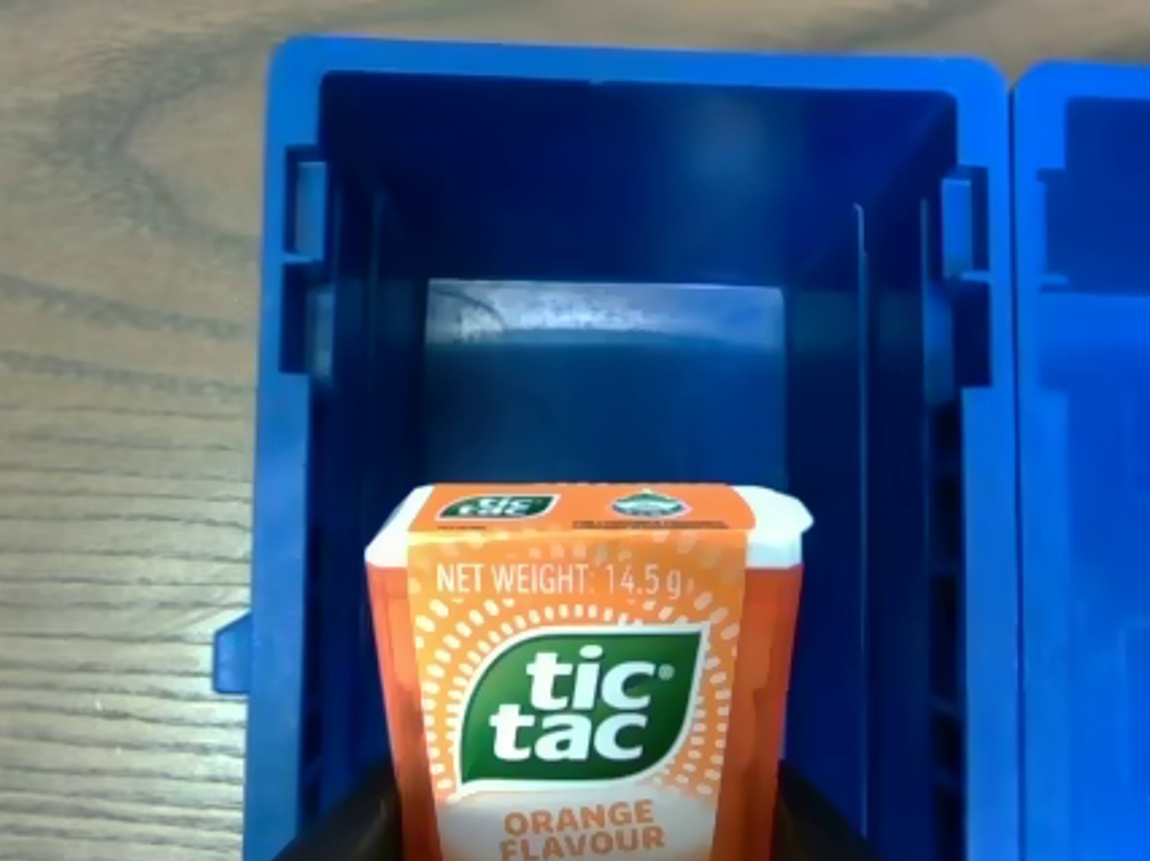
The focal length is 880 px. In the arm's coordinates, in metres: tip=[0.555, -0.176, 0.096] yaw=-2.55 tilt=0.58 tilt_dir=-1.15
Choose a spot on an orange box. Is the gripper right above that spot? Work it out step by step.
Orange box: at (595, 708)
Spot straight below the gripper: (572, 811)
Offset right in the picture ≈ 0.001 m
Offset up in the picture ≈ 0.015 m
Picture right, in the arm's axes = (cos(yaw), sin(yaw)) = (cos(-2.55), sin(-2.55)) = (-0.830, -0.558)
Picture up, in the arm's axes = (-sin(yaw), cos(yaw)) = (0.558, -0.830)
Move = offset right × picture right + offset up × picture up = 0.001 × (-0.830, -0.558) + 0.015 × (0.558, -0.830) = (0.008, -0.013) m
Target = tip + move = (0.555, -0.176) + (0.008, -0.013) = (0.563, -0.189) m
Distance to move = √(0.008² + (-0.013)²) = 0.015 m
Lined up (within 0.02 m)? 0.015 < 0.02, so yes
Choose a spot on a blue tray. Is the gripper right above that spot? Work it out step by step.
Blue tray: at (279, 487)
Spot straight below the gripper: (572, 811)
Offset right in the picture ≈ -0.037 m
Offset up in the picture ≈ 0.037 m
Picture right, in the arm's axes = (cos(yaw), sin(yaw)) = (cos(-2.55), sin(-2.55)) = (-0.830, -0.558)
Picture up, in the arm's axes = (-sin(yaw), cos(yaw)) = (0.558, -0.830)
Move = offset right × picture right + offset up × picture up = -0.037 × (-0.830, -0.558) + 0.037 × (0.558, -0.830) = (0.051, -0.010) m
Target = tip + move = (0.555, -0.176) + (0.051, -0.010) = (0.606, -0.186) m
Distance to move = √(0.051² + (-0.010)²) = 0.052 m
Lined up (within 0.02 m)? 0.052 ≥ 0.02, so no
